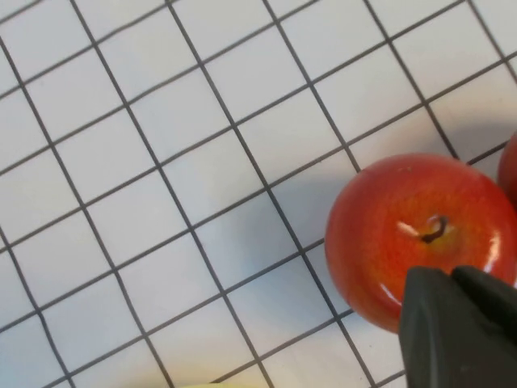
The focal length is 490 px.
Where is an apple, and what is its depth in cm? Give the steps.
Location: (415, 209)
Opposite edges: (330, 270), (506, 197)
Span in pixels = √((506 − 330)² + (270 − 197)²) = 191 px
Physical span ≈ 8.0 cm
Distance = focal length × physical span ÷ span in pixels = 490 × 8.0 ÷ 191 = 20.5 cm
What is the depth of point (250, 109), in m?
0.277
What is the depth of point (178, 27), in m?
0.285
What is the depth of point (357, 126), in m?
0.270
